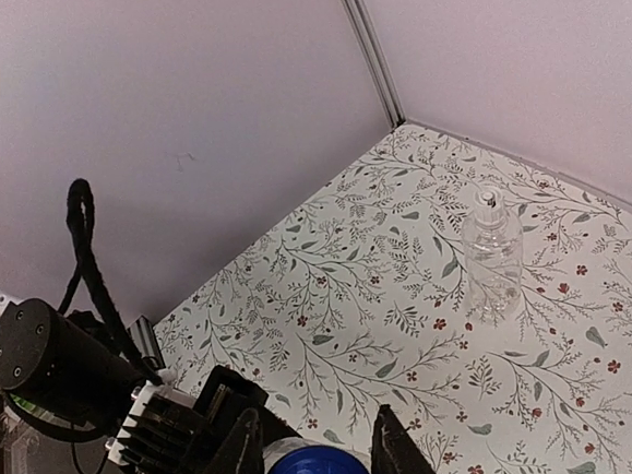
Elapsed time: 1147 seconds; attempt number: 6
**Question:** please estimate depth for the point near 488,199
Answer in centimeters.
**Answer:** 33.0

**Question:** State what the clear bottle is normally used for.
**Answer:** It is normally used for holding liquid.

**Question:** Is the plain bottle near 493,255 in excess of 20 cm from the lens? Reply YES or NO.
**Answer:** YES

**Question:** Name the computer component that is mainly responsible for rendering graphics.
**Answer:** The GPU (graphics processing unit)

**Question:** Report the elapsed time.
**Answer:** 1147 seconds

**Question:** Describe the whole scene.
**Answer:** A black gripper reaches in from the lower left over a pale surface printed with leafy branches and small red flowers. A transparent bottle stands on the right, and a rounded blue object is between the gripper's fingers at the bottom. Plain pale panels meet at a corner behind the surface.

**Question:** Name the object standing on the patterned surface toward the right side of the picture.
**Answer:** A clear, empty-looking bottle

